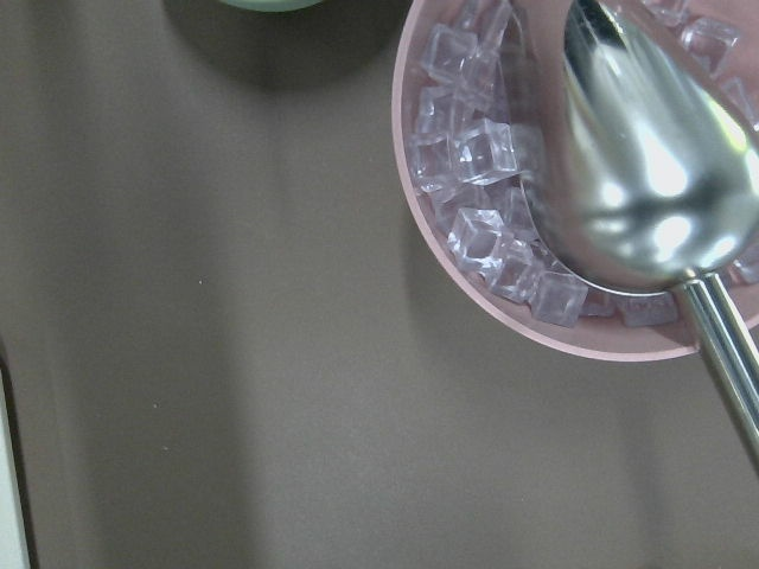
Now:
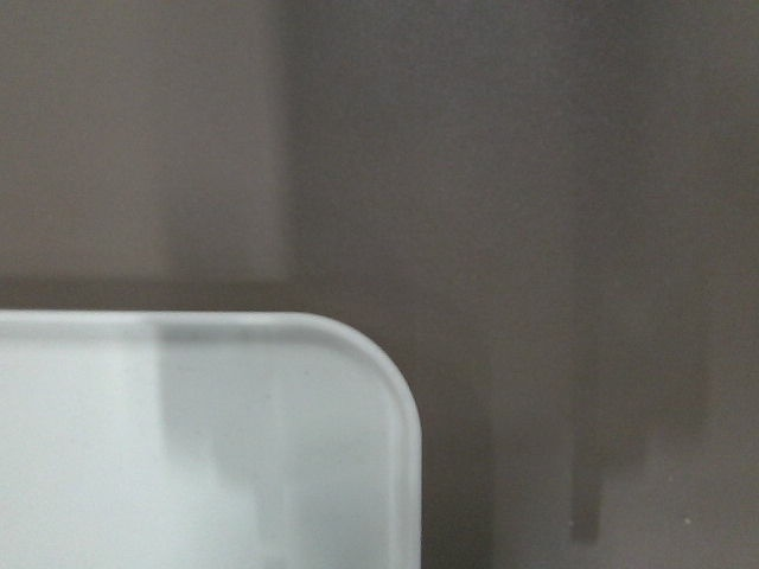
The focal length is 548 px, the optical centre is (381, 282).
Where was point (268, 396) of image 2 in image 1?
out of view
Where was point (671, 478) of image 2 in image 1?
[145, 386]
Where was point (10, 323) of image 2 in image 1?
out of view
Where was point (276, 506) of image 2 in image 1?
out of view
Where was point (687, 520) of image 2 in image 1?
[157, 407]
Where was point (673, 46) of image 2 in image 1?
[108, 175]
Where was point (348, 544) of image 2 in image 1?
out of view
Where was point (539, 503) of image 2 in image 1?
[81, 408]
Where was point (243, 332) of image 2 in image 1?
out of view
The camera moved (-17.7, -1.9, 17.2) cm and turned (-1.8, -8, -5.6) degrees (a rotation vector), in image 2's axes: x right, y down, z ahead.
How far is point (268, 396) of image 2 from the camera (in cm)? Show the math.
In image 1: out of view, so can't triangulate
Estimated depth ≈ 16.5 cm
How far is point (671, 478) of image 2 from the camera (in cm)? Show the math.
In image 1: (145, 386)
Lens distortion: small
Corrected for the turn = (145, 386) rotated by (1.8, 8, 5.6) degrees = (224, 345)
Disparity in x = 224 − 671 = -447 px
Pixels from centre = 224 − 381 = -157 px
Depth = (focal length × move right − pixels from centre × move ahead) ÷ disparity = (548 × (-17.7) − (-157) × 17.2) ÷ (-447) = (-9699.6 − (-2700.4)) ÷ (-447) = -6999.2 ÷ (-447) = 15.7 cm
